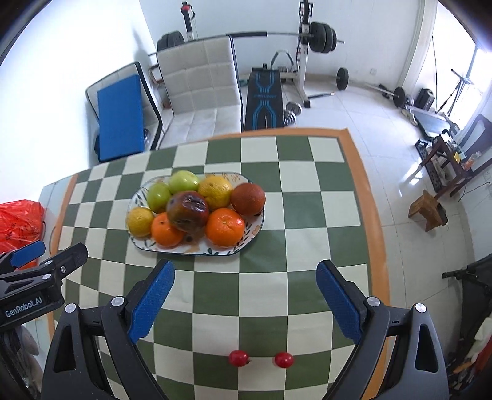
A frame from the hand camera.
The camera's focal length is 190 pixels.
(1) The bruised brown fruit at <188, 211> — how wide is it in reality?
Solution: Just about 6.2 cm.
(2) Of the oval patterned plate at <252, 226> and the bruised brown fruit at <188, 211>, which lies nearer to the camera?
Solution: That would be the bruised brown fruit.
